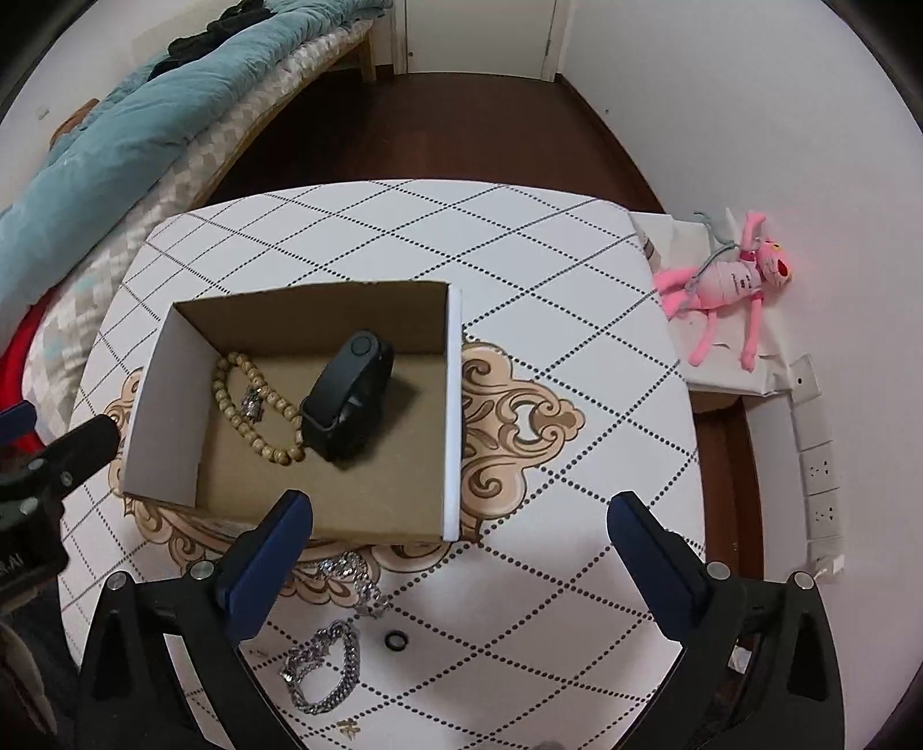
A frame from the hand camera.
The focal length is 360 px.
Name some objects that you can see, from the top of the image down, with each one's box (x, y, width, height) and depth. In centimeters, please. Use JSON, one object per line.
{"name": "pink panther plush toy", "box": [654, 212, 137, 160], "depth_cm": 55.2}
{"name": "cardboard box", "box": [122, 282, 341, 261], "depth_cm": 17.5}
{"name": "black smart wristband", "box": [300, 331, 94, 131], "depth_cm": 16.9}
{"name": "wooden bead bracelet", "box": [212, 352, 93, 114], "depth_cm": 21.1}
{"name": "silver chain bracelet", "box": [280, 551, 112, 164], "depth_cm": 15.5}
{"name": "black ring", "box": [384, 629, 25, 23], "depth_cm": 16.6}

